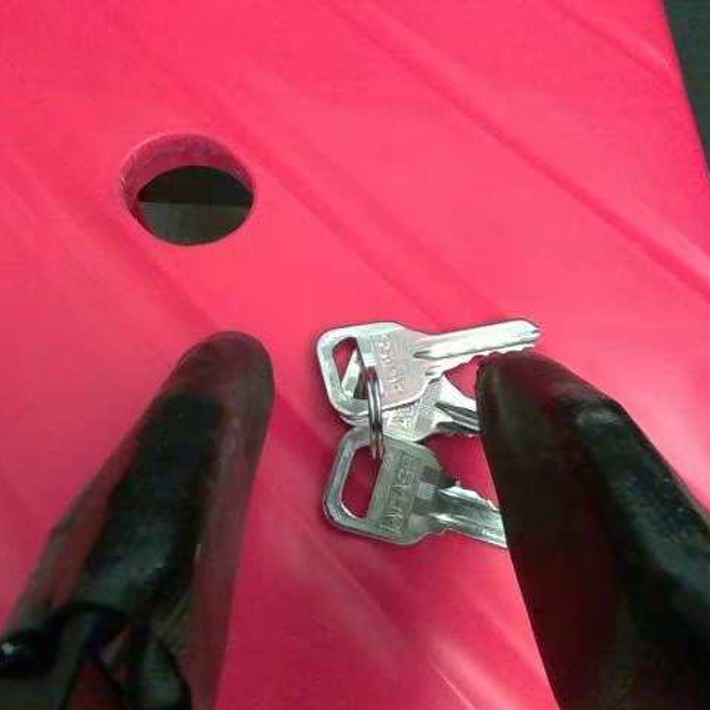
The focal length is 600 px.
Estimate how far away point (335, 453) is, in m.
0.113
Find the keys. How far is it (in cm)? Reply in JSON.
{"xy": [411, 431], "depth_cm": 11.4}
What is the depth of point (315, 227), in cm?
13.1
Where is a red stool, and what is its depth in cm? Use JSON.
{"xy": [481, 164], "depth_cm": 13.9}
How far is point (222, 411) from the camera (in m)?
0.071
